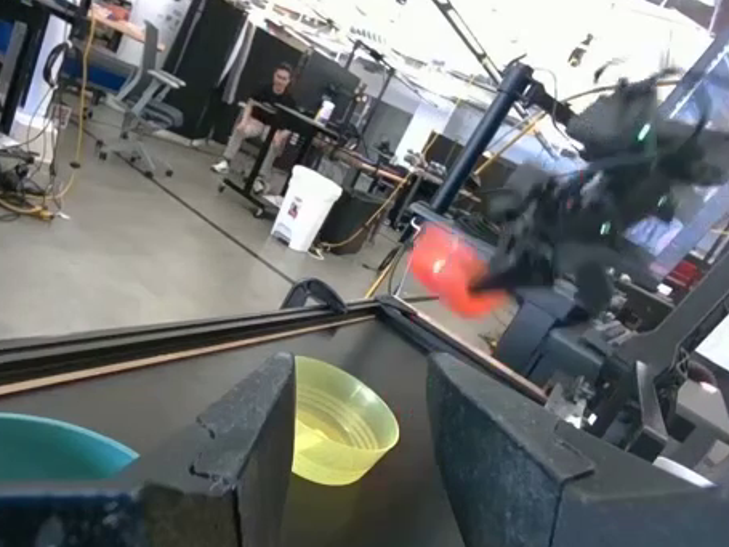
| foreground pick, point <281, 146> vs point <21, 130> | Point <21, 130> |
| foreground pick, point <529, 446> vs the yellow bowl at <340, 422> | Point <529, 446> |
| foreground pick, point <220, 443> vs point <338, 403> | Point <220, 443> |
